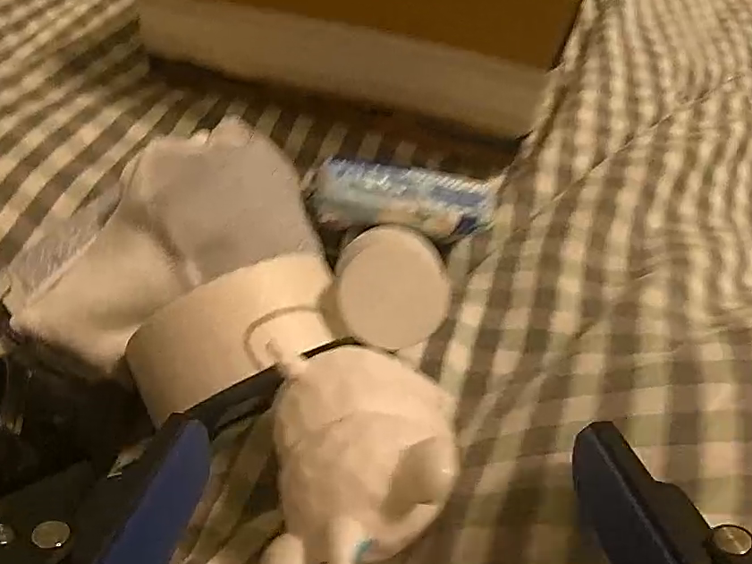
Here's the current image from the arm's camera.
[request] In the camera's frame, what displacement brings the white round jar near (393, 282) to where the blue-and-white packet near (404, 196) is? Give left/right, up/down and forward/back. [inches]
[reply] 0.2 inches to the right, then 1.3 inches up, then 2.2 inches forward.
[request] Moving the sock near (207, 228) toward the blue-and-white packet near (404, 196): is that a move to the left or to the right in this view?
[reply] Right.
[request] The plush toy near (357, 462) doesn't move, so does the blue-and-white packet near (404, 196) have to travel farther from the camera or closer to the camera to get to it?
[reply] Closer.
